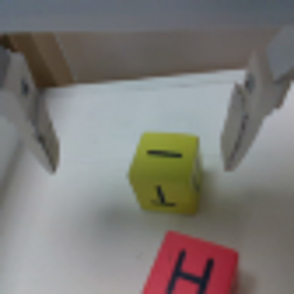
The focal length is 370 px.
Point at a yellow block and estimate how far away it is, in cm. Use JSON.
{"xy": [166, 169], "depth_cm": 19.2}
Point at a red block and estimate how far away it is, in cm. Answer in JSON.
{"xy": [183, 264], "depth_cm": 16.0}
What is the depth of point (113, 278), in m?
0.199
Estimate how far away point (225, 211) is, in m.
0.211
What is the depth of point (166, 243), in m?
0.167
